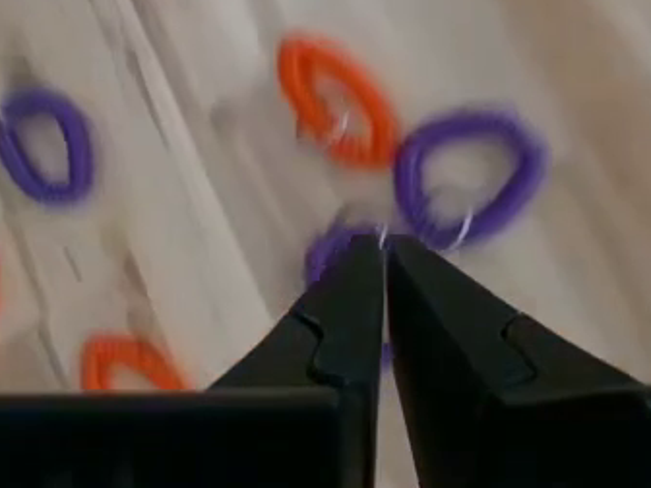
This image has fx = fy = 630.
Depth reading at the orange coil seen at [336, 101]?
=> I'd say 248 millimeters.
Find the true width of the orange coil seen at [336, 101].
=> Best guess: 35 millimeters.
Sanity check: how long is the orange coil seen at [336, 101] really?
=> My estimate is 62 millimeters.
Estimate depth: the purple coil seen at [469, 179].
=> The camera is 230 millimeters from the purple coil seen at [469, 179].
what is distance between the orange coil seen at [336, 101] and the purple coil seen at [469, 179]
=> 60 millimeters or so.
